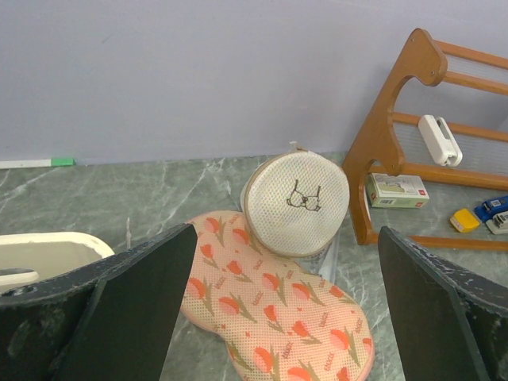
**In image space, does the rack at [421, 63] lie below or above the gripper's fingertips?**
above

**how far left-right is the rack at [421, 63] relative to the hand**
right: 16.8 cm

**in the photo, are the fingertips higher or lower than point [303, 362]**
higher

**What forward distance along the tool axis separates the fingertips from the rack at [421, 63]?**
35.2 cm

